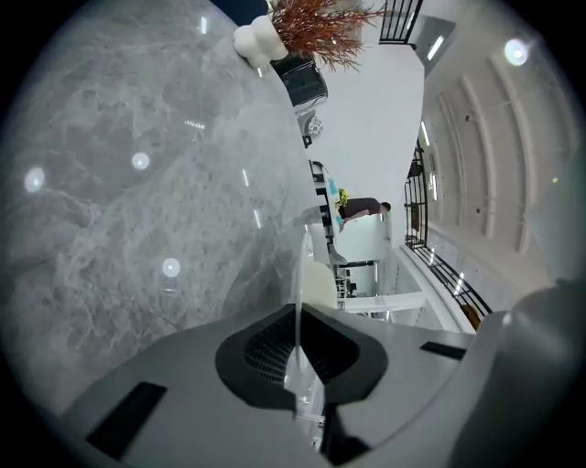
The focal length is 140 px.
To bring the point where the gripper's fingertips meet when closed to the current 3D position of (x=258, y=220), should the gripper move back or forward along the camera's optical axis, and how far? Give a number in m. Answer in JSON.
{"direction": "forward", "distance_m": 0.051}

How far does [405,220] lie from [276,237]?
4.966 metres

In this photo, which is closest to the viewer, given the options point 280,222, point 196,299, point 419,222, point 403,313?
point 196,299

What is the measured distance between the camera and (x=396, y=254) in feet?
12.157

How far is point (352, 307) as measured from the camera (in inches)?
94.51

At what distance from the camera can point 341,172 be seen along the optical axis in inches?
103.47

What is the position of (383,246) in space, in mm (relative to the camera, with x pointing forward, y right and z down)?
(4888, 3482, 428)

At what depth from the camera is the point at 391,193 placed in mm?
2471

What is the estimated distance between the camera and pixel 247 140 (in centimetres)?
15.4

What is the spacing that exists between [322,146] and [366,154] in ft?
2.977

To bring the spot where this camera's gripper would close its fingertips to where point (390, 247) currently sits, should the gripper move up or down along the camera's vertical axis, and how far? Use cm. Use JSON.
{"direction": "down", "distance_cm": 35.7}

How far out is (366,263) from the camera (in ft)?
17.461

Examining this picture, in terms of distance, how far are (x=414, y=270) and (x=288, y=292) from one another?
403.0 centimetres

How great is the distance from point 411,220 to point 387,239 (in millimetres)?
1069

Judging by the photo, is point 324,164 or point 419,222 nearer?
point 324,164

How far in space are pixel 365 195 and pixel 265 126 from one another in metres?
2.950

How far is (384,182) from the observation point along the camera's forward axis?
2443 mm

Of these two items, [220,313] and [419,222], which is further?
[419,222]

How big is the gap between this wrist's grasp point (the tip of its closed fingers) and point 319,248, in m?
0.358

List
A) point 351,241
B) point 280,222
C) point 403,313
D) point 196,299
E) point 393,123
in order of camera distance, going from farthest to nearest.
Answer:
point 351,241 > point 403,313 > point 393,123 > point 280,222 > point 196,299

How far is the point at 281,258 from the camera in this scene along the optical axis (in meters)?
0.202

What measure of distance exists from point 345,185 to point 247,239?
2.980m

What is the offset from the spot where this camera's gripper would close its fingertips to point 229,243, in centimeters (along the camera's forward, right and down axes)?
(0.5, -6.5, -4.6)

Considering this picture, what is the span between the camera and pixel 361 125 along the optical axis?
85.71 inches

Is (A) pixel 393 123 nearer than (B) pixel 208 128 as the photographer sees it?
No

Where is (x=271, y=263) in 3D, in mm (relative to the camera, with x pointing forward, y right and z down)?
(174, -30, 36)

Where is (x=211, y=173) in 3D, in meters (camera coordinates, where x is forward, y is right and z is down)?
(0.102, -0.071, -0.054)
